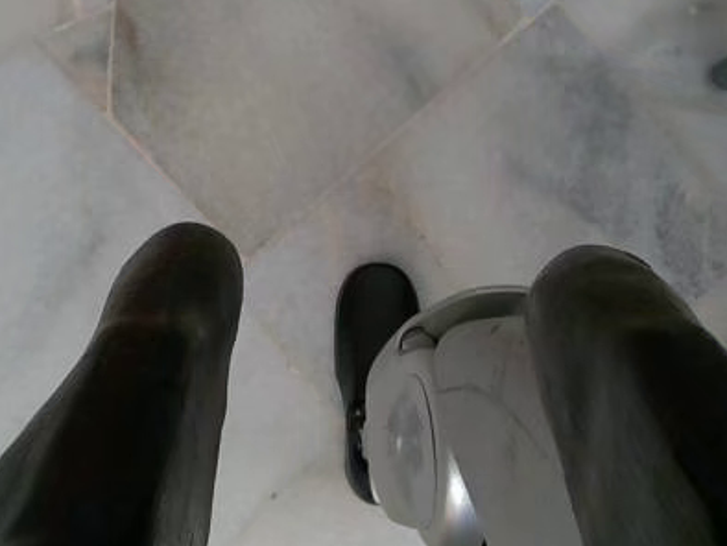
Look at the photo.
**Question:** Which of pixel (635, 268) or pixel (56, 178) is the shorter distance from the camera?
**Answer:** pixel (635, 268)

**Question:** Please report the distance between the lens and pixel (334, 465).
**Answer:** about 62.8 cm

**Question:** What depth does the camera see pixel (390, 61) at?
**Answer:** about 61.6 cm

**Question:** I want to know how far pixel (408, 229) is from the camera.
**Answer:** about 62.4 cm

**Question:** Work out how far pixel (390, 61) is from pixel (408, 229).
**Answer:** about 13.9 cm

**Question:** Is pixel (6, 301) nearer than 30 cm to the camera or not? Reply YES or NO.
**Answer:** NO

